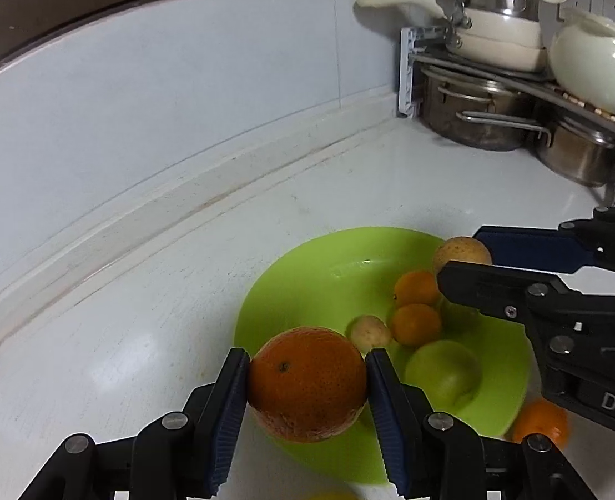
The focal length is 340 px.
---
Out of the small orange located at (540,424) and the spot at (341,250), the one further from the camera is the spot at (341,250).
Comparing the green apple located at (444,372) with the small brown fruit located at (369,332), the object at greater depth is the small brown fruit.
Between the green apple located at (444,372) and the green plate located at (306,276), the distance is 14.4 cm.
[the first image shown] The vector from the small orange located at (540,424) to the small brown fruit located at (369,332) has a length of 13.1 cm.
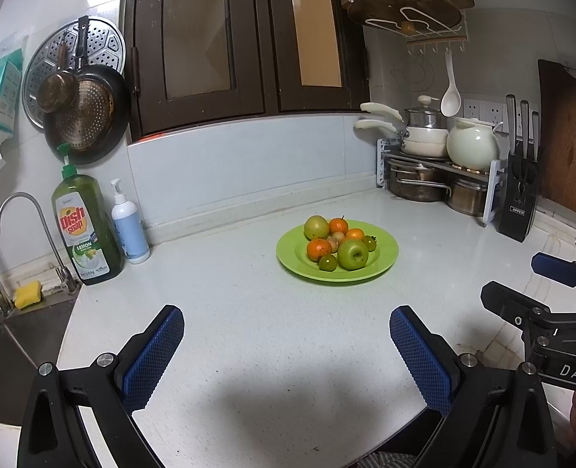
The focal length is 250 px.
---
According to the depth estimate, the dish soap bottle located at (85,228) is 36.3 cm from the camera.
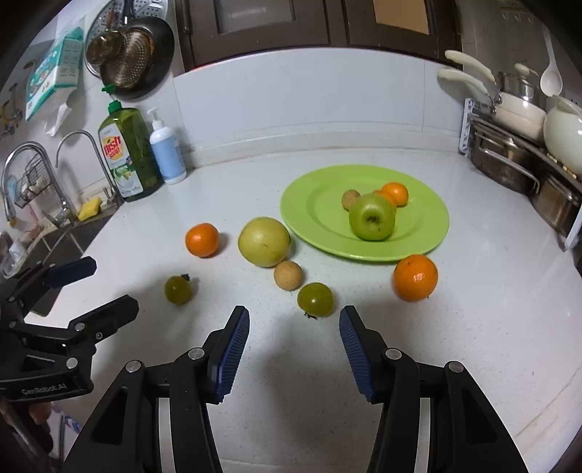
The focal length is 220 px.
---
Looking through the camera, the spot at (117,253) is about 28.3 cm away.
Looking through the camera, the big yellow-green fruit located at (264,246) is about 20.1 cm away.
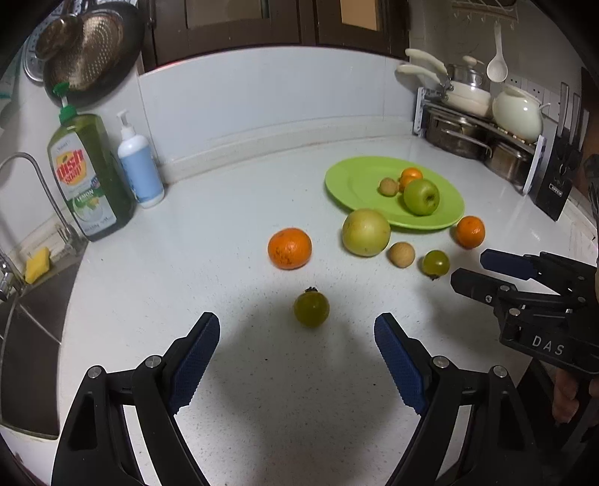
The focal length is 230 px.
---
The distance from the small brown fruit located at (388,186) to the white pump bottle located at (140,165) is 39.2 cm.
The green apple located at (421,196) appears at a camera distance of 25.0 cm.
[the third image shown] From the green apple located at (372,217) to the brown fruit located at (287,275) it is 10.0 cm.
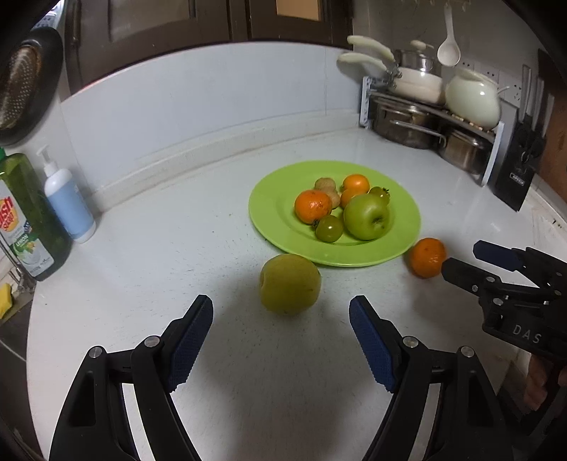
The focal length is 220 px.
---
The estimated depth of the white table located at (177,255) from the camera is 23.5 cm.
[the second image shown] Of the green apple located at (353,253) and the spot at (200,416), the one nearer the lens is the spot at (200,416).
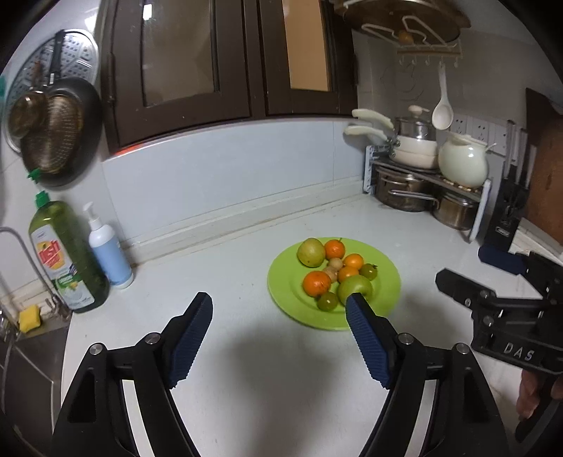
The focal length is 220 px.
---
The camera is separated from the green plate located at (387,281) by 31.8 cm.
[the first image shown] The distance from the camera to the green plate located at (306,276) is 28.3 cm.
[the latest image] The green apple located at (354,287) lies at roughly 27.4 cm from the camera.
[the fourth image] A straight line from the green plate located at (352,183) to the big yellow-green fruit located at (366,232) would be 16.0 cm long.
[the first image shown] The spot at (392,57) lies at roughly 50.4 cm from the camera.
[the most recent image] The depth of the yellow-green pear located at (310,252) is 36.2 cm.
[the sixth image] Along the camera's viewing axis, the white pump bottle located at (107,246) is 30.6 cm out.
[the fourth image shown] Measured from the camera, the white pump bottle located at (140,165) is 29.6 cm away.
